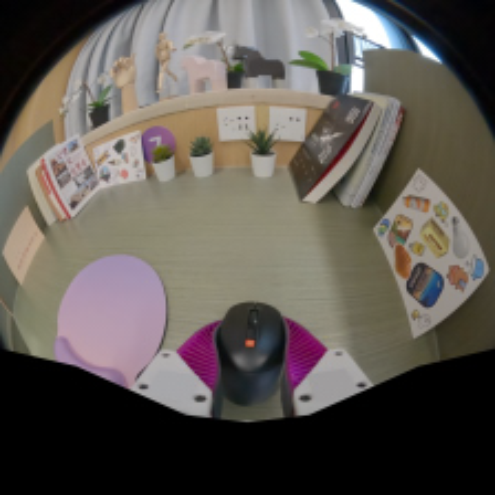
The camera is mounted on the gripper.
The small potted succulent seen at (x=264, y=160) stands 4.0 inches high.
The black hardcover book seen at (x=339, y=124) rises 8.3 inches from the table.
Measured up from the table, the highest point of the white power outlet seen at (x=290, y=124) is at 6.1 inches.
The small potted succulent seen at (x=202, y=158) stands 3.7 inches high.
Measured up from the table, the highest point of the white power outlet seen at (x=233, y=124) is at 6.0 inches.
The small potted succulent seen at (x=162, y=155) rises 3.4 inches from the table.
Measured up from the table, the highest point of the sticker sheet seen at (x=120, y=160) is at 5.1 inches.
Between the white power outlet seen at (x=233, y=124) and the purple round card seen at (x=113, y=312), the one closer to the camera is the purple round card.
